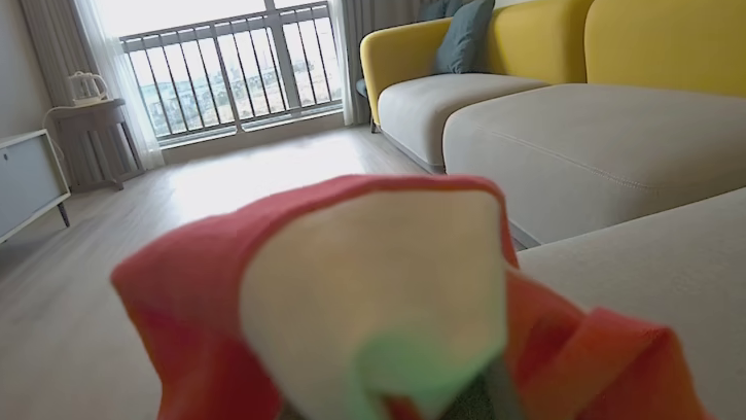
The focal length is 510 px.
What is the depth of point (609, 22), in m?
1.618
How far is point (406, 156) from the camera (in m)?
2.512
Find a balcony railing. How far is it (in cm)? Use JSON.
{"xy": [243, 70], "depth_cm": 366.7}
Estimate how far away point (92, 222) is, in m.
2.442
